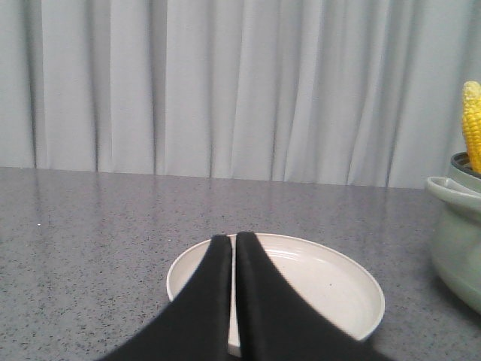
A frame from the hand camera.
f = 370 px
how much do we translate the arm in the plane perpendicular to the gripper's axis to target the white plate
Answer in inches. right 4.3 inches and down 7.1 inches
10 inches forward along the gripper axis — would that still leave it short of the white plate? no
Determine whether the corn is within 30 inches of the end-effector fingertips. yes
How far forward, along the gripper's axis, is the pale green electric pot from the tips of the jaws (inches)? 7.6 inches
On which side, left or right, of the fingers is the pale green electric pot? right
